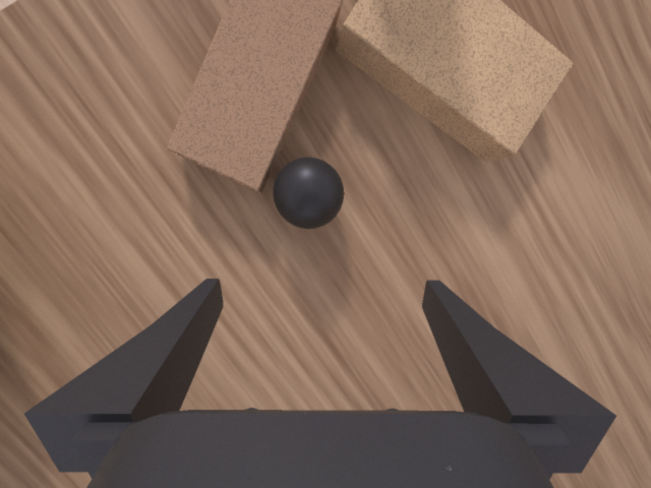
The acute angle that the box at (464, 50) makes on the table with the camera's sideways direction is 32 deg.
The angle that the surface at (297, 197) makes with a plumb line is 67 deg.
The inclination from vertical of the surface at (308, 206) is 66 deg.
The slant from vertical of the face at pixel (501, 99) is 90 deg.
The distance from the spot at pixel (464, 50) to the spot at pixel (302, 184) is 12.6 centimeters.
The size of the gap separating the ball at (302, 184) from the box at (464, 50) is 6.8 centimeters.
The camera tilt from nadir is 9 deg.
